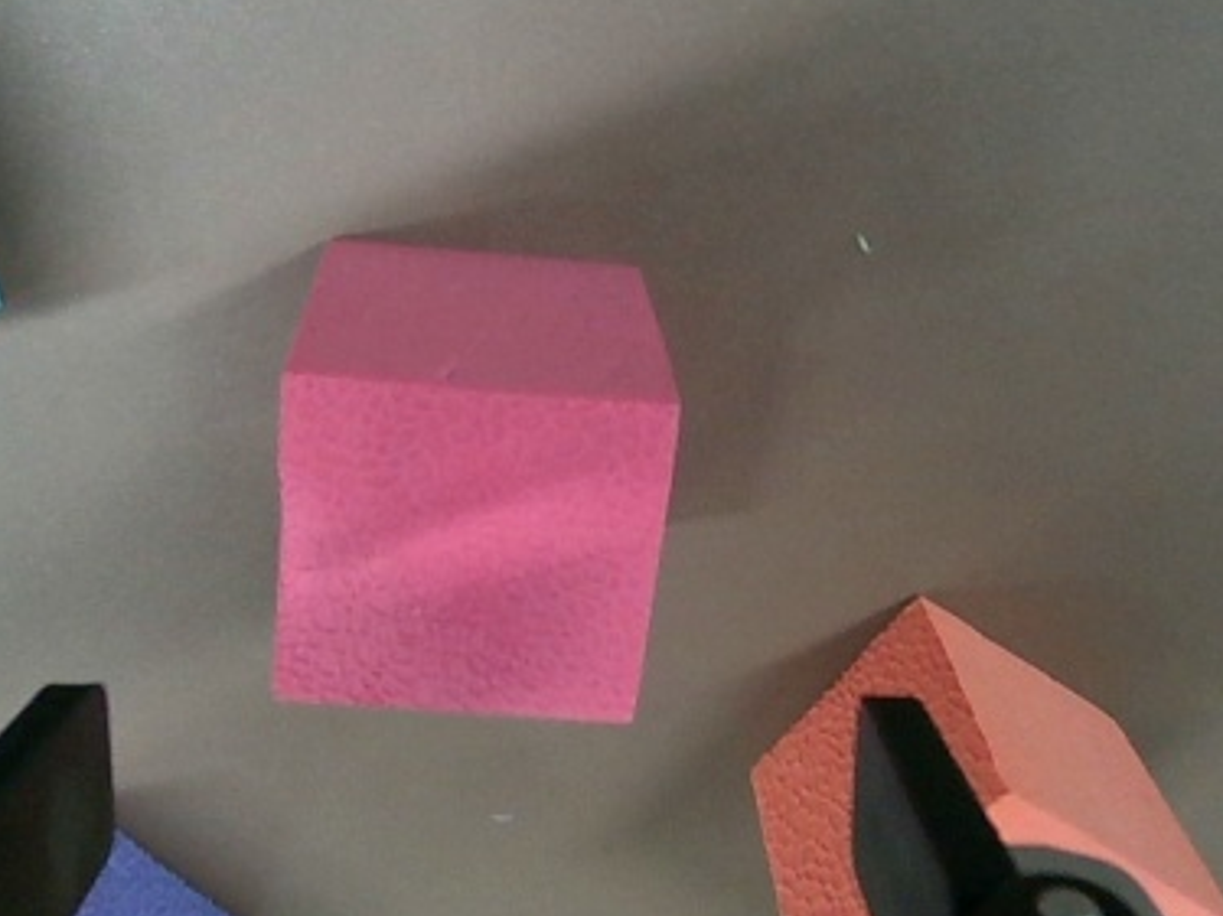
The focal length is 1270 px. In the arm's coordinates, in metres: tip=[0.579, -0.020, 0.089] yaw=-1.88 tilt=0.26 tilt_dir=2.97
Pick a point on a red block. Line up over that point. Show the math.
Red block: pixel (471, 526)
Where the gripper would land: (489, 594)
Error right in the picture ≈ -0.003 m
Error up in the picture ≈ 0.013 m
Picture right, in the arm's axes = (cos(yaw), sin(yaw)) = (cos(-1.88), sin(-1.88)) = (-0.304, -0.953)
Picture up, in the arm's axes = (-sin(yaw), cos(yaw)) = (0.953, -0.304)
Move = error right × picture right + error up × picture up = -0.003 × (-0.304, -0.953) + 0.013 × (0.953, -0.304) = (0.013, -0.001) m
Goal = tip + move = (0.579, -0.020) + (0.013, -0.001) = (0.592, -0.021) m
Distance to move = √(0.013² + (-0.001)²) = 0.013 m
Already lined up (within 0.02 m)? 0.013 < 0.02, so yes
